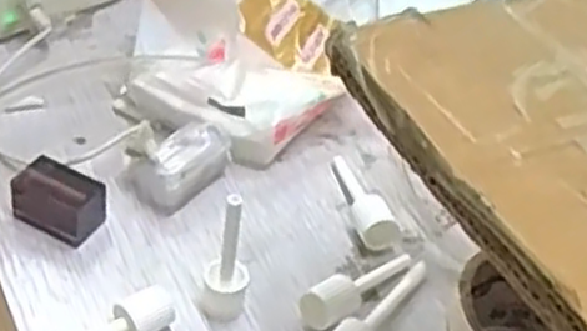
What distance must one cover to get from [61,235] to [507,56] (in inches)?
8.59

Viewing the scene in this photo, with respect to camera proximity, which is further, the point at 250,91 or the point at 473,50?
the point at 250,91

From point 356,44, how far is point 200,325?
0.151m

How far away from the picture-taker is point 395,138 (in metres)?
0.319

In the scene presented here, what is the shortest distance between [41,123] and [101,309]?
137mm

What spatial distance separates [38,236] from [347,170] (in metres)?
0.162

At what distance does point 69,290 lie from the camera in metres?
0.428

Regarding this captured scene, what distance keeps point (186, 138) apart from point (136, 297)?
9.6cm

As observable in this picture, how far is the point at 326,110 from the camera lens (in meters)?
0.528

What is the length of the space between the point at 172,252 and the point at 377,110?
16.5 cm

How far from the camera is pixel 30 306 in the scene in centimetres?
41.8

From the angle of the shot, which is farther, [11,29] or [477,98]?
[11,29]

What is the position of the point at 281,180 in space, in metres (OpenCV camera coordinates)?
(-0.006, 0.008, 0.502)

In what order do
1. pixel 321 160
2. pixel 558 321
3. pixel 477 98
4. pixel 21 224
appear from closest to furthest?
pixel 558 321 < pixel 477 98 < pixel 21 224 < pixel 321 160

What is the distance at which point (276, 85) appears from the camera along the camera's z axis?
0.500 metres

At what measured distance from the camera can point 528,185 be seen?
0.297 meters

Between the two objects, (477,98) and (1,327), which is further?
(1,327)

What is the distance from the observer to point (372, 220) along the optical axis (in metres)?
0.458

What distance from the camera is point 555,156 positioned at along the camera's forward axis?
0.311 meters

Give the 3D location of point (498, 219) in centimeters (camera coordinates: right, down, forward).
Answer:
(5.8, 1.5, 28.2)

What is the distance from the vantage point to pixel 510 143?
0.313 metres

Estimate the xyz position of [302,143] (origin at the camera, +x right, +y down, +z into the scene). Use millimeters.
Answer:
(5, -12, 520)

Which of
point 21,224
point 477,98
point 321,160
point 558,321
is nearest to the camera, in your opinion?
point 558,321
